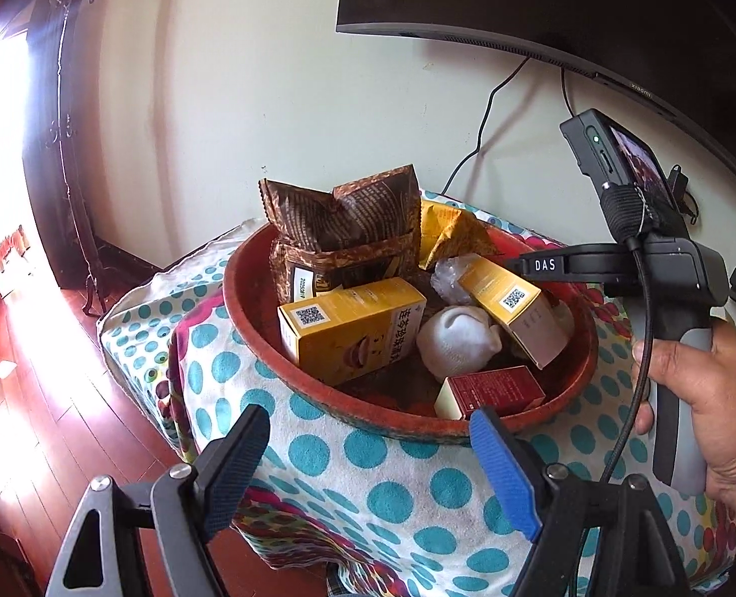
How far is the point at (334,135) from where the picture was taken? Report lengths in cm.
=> 57.6 cm.
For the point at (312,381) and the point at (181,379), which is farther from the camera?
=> The point at (181,379).
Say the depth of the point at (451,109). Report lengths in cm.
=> 45.8 cm.
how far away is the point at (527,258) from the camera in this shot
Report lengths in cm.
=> 16.3 cm.
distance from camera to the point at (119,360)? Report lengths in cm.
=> 35.6 cm.
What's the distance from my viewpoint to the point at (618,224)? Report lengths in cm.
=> 11.1 cm.
